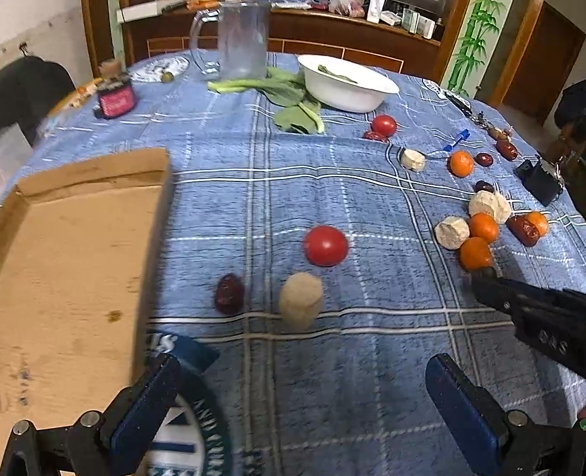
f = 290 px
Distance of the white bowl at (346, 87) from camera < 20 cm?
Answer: No
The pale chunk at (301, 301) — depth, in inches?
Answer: 6.5 in
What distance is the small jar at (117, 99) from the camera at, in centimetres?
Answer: 33.2 cm
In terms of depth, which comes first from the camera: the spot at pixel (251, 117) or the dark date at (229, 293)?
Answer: The dark date at (229, 293)
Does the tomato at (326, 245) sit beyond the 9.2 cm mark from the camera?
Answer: Yes
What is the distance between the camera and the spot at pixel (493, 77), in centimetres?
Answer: 77.0 cm
